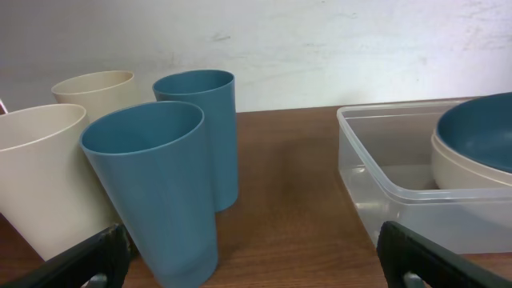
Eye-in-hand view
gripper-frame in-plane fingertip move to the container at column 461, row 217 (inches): right: 7.2, down: 3.5
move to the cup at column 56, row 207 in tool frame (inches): left: 6.9, down: 3.1, forward: 4.3
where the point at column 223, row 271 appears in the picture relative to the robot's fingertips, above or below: below
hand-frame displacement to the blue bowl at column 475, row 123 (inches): right: 12.1, down: 2.4, forward: 10.5
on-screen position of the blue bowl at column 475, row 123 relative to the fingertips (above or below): above
